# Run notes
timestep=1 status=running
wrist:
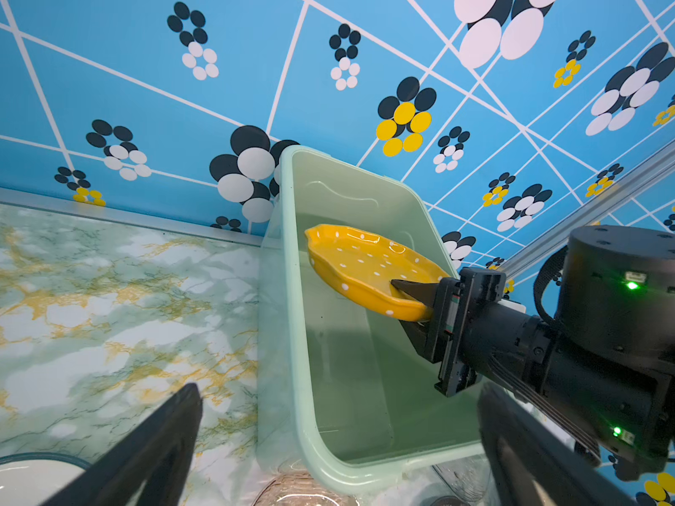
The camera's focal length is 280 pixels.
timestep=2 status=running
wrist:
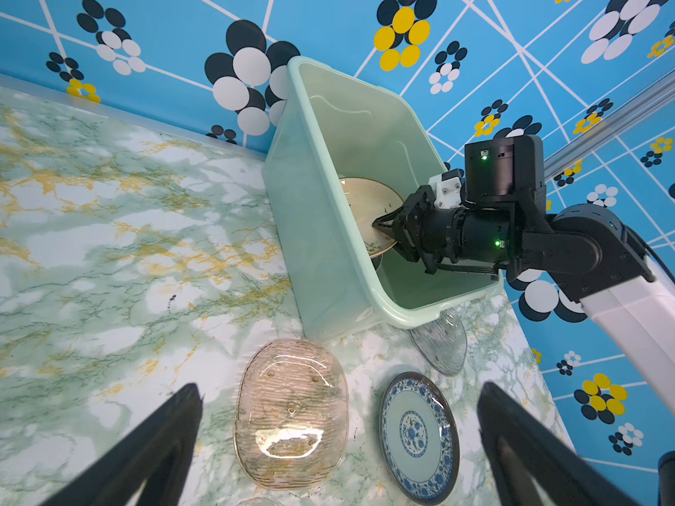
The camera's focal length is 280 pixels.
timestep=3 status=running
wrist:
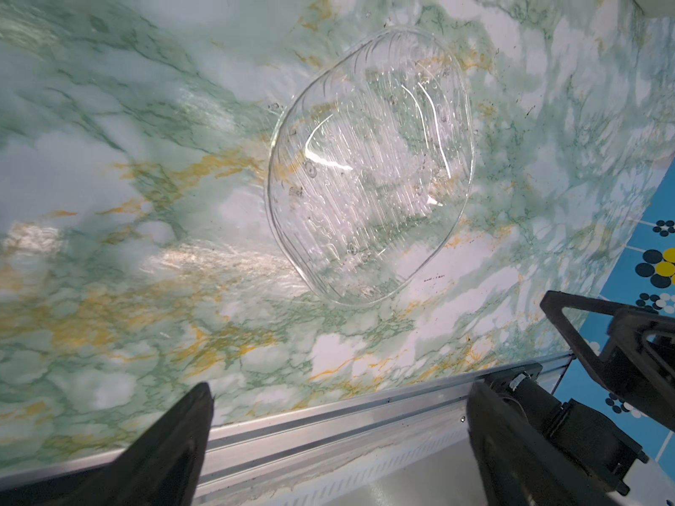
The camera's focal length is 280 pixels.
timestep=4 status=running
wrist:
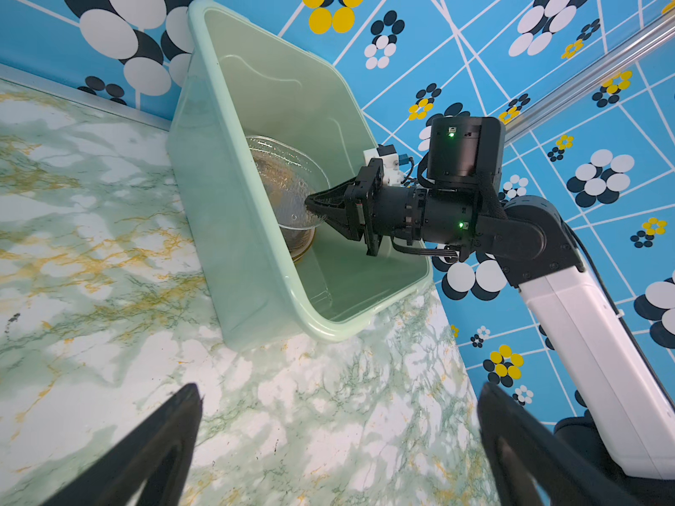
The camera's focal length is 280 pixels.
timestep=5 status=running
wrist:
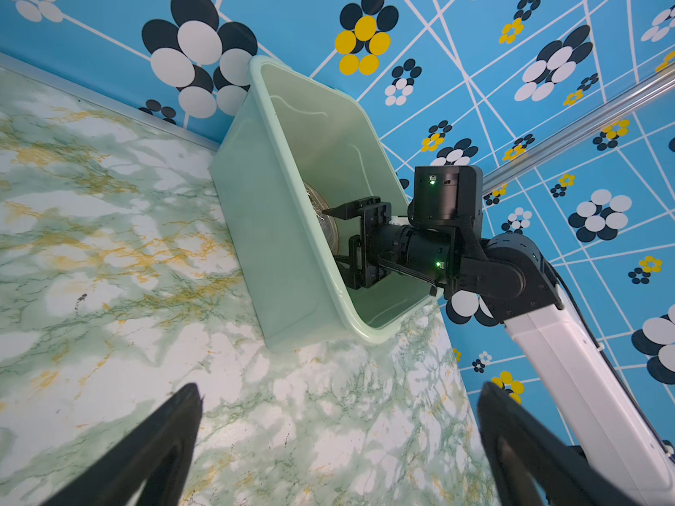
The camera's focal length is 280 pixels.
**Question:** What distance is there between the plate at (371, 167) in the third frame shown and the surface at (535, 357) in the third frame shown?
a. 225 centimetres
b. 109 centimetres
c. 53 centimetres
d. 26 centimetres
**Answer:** c

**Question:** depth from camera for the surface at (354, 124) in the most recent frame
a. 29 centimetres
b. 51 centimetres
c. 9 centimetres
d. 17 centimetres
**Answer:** b

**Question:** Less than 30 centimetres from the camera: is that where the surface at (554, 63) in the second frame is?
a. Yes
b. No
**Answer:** b

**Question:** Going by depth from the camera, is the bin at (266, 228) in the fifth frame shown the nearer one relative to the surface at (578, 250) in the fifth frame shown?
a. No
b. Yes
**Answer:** b

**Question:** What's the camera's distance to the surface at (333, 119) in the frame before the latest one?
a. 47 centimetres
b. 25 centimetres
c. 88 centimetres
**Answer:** a

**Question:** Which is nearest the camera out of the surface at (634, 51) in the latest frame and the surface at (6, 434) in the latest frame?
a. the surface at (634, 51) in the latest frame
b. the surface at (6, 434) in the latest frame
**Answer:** b

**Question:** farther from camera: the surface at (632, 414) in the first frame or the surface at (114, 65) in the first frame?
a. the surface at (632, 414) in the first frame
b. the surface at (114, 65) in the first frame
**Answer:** b

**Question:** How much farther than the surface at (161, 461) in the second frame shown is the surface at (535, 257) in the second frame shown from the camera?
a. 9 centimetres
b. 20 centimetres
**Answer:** b

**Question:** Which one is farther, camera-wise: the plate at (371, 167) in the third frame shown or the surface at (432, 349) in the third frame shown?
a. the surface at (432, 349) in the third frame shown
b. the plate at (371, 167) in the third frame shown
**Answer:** a

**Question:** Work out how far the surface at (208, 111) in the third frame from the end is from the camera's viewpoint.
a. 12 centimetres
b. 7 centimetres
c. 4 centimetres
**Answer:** a

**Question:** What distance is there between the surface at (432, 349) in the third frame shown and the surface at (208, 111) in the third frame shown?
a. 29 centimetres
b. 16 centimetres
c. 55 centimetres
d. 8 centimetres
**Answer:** a

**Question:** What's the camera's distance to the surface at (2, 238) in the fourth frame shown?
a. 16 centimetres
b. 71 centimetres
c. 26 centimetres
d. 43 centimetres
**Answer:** c

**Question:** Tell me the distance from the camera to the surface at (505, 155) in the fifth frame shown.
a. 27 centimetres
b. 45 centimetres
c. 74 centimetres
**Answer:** c

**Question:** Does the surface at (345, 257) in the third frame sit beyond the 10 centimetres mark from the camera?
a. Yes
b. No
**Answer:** a

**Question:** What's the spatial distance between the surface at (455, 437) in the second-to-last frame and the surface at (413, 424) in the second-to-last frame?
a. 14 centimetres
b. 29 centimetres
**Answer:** a

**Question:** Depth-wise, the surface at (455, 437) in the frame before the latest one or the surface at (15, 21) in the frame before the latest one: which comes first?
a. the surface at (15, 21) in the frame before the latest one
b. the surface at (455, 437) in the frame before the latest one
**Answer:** a

